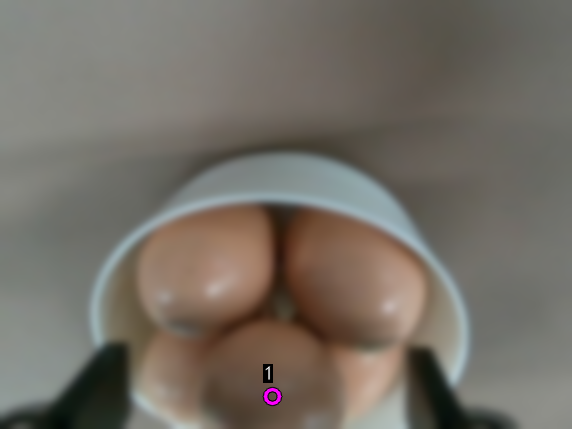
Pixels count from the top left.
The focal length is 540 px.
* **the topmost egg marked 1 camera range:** 5.7 in
